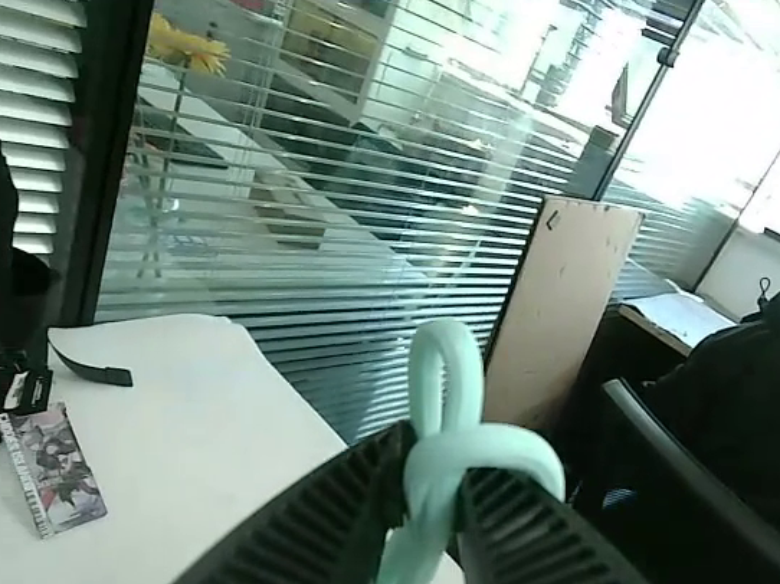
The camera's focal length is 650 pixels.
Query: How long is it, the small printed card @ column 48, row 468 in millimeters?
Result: Around 95 millimeters, longest side.
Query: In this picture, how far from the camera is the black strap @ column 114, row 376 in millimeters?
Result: 667 millimeters, roughly.
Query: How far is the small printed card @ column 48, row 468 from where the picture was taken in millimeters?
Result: About 506 millimeters from the camera.
